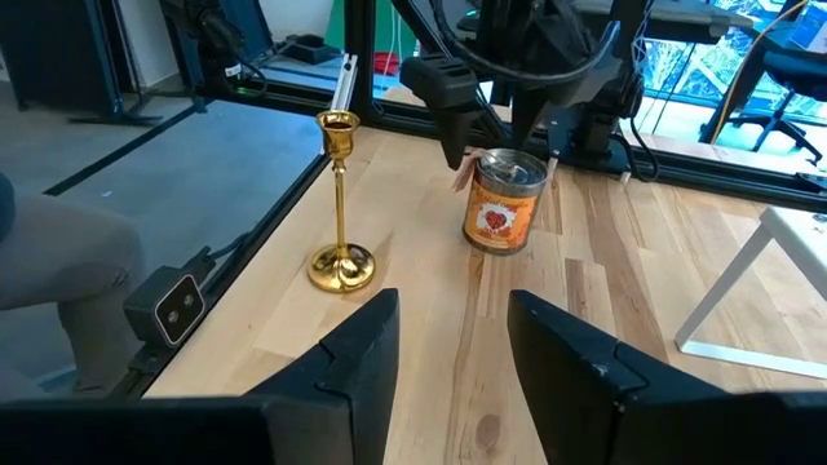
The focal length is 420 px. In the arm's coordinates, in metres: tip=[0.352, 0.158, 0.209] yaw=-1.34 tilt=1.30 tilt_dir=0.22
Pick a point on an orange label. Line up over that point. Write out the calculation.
Orange label: at (498, 217)
Going straight down, the gripper lands: below the picture
Offset right in the picture: about 0.076 m
Offset up in the picture: about 0.280 m
Picture right, in the arm's axes = (cos(yaw), sin(yaw)) = (cos(-1.34), sin(-1.34)) = (0.229, -0.973)
Picture up, in the arm's axes = (-sin(yaw), cos(yaw)) = (0.973, 0.229)
Move = offset right * picture right + offset up * picture up = 0.076 * (0.229, -0.973) + 0.280 * (0.973, 0.229) = (0.290, -0.010) m
Goal = tip + move = (0.352, 0.158) + (0.290, -0.010) = (0.642, 0.148) m
Distance to move = sqrt(0.290^2 + (-0.010)^2) = 0.290 m
Lined up to begin with (within 0.02 m)? 0.290 >= 0.02, so no
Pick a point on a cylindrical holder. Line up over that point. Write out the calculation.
Cylindrical holder: at (343, 264)
Going straight down, the gripper lands: below the picture
Offset right in the picture: about -0.077 m
Offset up in the picture: about 0.232 m
Picture right, in the arm's axes = (cos(yaw), sin(yaw)) = (cos(-1.34), sin(-1.34)) = (0.229, -0.973)
Picture up, in the arm's axes = (-sin(yaw), cos(yaw)) = (0.973, 0.229)
Move = offset right * picture right + offset up * picture up = -0.077 * (0.229, -0.973) + 0.232 * (0.973, 0.229) = (0.208, 0.128) m
Goal = tip + move = (0.352, 0.158) + (0.208, 0.128) = (0.560, 0.286) m
Distance to move = sqrt(0.208^2 + 0.128^2) = 0.244 m
Lined up to begin with (within 0.02 m)? 0.244 >= 0.02, so no
